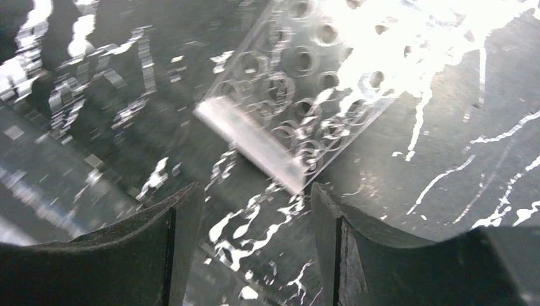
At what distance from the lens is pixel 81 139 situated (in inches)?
8.62

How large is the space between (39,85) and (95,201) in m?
0.101

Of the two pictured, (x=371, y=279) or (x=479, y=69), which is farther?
(x=479, y=69)

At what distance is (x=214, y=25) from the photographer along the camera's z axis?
0.562ft

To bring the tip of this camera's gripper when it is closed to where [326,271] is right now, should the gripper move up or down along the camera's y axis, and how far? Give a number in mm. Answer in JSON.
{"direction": "down", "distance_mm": 28}

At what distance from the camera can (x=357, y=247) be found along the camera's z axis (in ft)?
0.238

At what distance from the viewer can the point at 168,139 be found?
20.4 cm

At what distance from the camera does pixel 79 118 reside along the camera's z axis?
21.3 centimetres

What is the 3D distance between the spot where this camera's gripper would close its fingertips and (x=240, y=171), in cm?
5.4

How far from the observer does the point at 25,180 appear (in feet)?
0.807

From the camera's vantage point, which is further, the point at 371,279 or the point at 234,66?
the point at 234,66

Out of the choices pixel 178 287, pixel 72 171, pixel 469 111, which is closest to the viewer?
pixel 178 287

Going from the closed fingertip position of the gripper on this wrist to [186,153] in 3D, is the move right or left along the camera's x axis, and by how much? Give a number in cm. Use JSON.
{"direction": "left", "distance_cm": 5.5}

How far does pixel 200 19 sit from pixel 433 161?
171 mm

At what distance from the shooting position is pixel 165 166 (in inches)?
8.34

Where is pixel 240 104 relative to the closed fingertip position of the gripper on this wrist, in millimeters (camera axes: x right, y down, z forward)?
(-12, -51, 35)

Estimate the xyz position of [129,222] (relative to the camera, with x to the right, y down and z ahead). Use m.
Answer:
(-0.047, 0.022, 0.091)

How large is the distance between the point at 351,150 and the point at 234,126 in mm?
80

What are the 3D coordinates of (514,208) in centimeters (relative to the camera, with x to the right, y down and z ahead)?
(15.4, 3.3, 17.2)

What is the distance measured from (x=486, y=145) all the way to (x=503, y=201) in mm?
40

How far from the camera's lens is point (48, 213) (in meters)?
0.253

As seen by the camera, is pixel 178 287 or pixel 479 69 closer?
pixel 178 287

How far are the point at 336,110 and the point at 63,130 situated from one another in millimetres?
212

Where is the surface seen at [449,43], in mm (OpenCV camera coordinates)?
(99, -62, 151)

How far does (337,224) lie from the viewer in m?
0.092

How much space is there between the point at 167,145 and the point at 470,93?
200 mm

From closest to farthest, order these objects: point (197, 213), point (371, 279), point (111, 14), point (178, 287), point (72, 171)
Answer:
point (371, 279), point (178, 287), point (197, 213), point (111, 14), point (72, 171)
